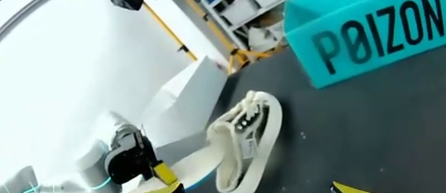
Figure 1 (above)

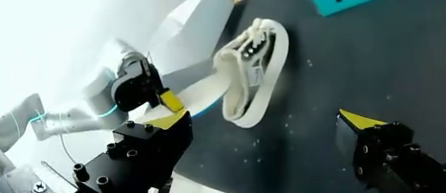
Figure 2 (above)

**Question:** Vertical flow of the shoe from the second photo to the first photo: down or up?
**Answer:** down

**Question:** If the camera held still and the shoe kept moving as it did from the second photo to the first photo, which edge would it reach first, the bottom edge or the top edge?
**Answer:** the bottom edge

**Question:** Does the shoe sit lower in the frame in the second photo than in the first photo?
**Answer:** no

